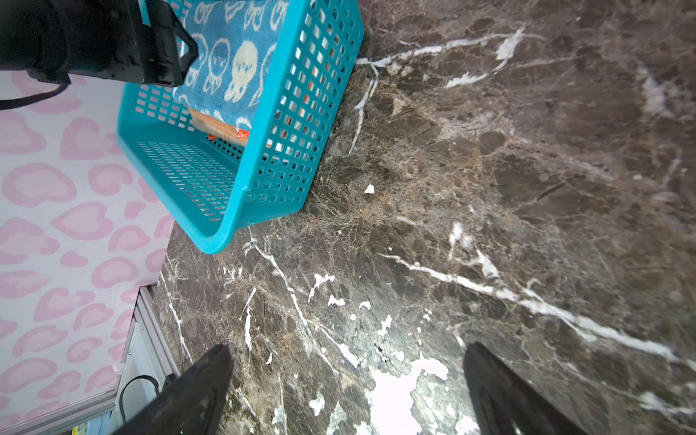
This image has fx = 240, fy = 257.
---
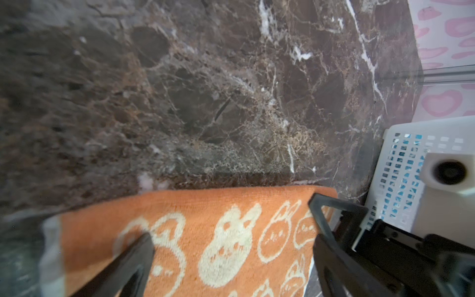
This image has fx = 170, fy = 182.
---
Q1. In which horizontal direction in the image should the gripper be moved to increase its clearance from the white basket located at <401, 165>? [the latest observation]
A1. left

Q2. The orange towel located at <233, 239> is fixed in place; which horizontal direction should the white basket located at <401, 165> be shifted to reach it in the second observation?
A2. left

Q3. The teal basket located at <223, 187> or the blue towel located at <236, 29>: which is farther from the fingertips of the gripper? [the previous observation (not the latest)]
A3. the blue towel

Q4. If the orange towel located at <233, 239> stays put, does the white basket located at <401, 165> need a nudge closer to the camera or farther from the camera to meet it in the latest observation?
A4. closer

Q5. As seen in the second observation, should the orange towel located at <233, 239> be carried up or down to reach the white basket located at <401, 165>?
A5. up

